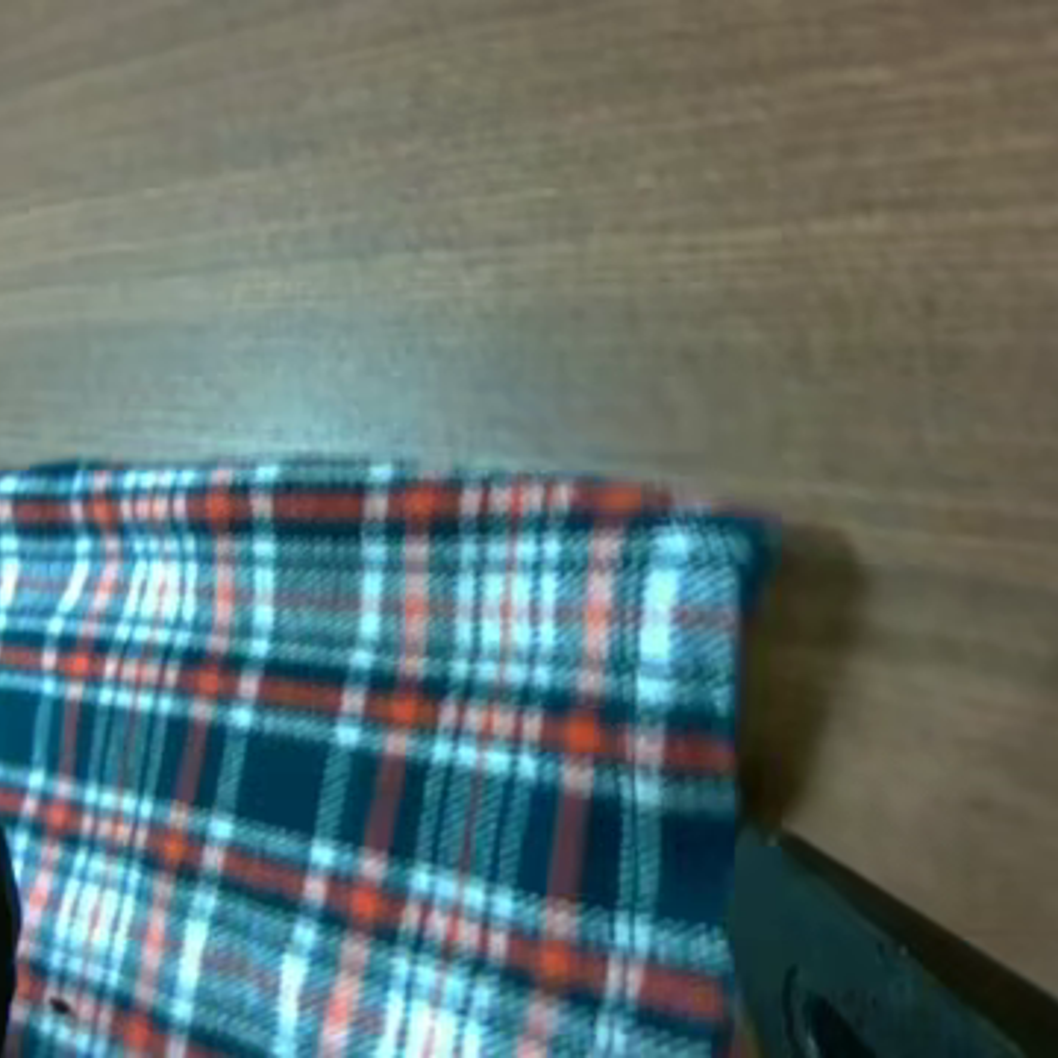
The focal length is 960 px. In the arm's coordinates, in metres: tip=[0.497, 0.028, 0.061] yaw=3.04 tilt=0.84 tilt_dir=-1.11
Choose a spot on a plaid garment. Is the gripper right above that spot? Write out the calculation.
Plaid garment: at (318, 695)
Spot straight below the gripper: (607, 839)
Error right in the picture ~ -0.060 m
Error up in the picture ~ 0.024 m
Picture right, in the arm's axes = (cos(yaw), sin(yaw)) = (cos(3.04), sin(3.04)) = (-0.995, 0.101)
Picture up, in the arm's axes = (-sin(yaw), cos(yaw)) = (-0.101, -0.995)
Move = error right * picture right + error up * picture up = -0.060 * (-0.995, 0.101) + 0.024 * (-0.101, -0.995) = (0.057, -0.030) m
Target = tip + move = (0.497, 0.028) + (0.057, -0.030) = (0.554, -0.002) m
Length of the move = sqrt(0.057**2 + (-0.030)**2) = 0.064 m
Lined up (within 0.02 m)? 0.064 >= 0.02, so no
